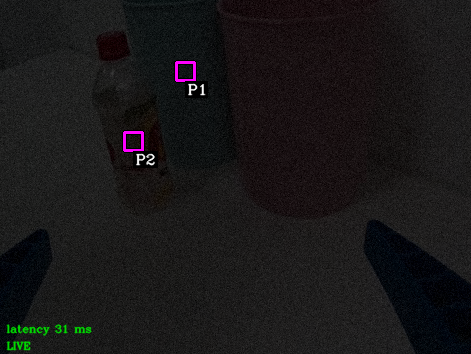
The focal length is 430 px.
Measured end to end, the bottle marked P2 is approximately 20.8 centimeters.
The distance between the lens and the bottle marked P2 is 45.3 centimeters.
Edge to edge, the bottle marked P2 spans 6.0 centimeters.
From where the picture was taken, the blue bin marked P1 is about 50.5 centimeters away.
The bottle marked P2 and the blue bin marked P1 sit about 10.8 centimeters from each other.
